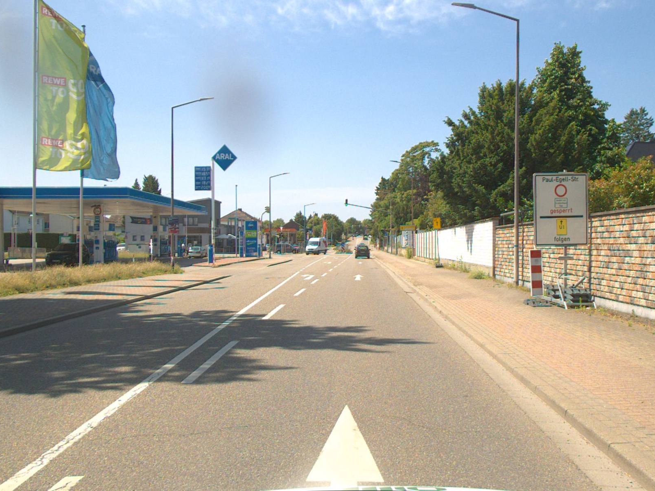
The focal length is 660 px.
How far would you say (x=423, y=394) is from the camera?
675 cm

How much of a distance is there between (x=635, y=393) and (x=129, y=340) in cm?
772

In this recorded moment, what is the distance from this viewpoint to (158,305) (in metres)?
17.6

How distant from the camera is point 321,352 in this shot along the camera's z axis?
9286 millimetres

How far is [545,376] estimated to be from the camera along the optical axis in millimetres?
7309

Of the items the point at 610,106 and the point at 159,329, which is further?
the point at 610,106

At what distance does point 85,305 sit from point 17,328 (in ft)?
15.4

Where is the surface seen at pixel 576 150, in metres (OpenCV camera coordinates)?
(11.35, -4.14, 29.59)

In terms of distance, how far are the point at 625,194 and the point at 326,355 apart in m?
9.29

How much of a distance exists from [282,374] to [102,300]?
12640 mm

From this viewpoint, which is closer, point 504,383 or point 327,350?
point 504,383

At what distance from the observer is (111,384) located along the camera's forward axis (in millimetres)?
7433

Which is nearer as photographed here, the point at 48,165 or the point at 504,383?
the point at 504,383

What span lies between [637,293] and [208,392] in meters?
9.25

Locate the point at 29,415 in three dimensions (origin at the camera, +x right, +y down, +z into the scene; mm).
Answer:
(-2721, 1481, 6191)

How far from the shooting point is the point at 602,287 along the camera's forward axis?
14466mm

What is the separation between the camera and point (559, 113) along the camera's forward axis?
3431 centimetres

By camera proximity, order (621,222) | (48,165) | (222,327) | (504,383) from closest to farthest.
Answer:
1. (504,383)
2. (222,327)
3. (621,222)
4. (48,165)

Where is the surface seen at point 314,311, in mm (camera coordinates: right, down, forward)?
(-294, 1425, 14934)

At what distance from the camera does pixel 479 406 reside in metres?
6.33

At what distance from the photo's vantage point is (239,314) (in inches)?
562

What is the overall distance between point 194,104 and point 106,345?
2675 cm

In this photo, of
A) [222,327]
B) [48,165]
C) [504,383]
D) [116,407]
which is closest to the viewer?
[116,407]
